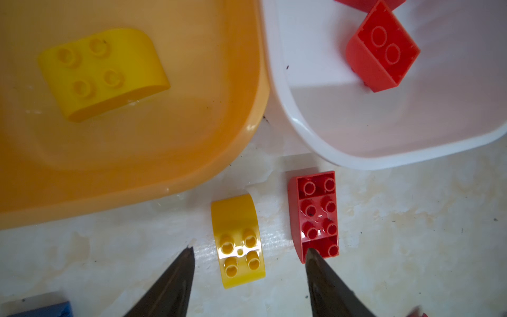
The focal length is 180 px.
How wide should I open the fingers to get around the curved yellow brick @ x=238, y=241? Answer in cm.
3.2 cm.
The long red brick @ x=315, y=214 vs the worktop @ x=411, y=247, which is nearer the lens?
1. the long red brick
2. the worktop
1.
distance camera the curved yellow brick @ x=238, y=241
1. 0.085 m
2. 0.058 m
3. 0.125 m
3.
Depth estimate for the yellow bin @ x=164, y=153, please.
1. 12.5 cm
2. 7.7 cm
1.
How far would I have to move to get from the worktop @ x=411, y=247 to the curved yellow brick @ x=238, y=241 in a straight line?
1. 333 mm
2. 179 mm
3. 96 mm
2.
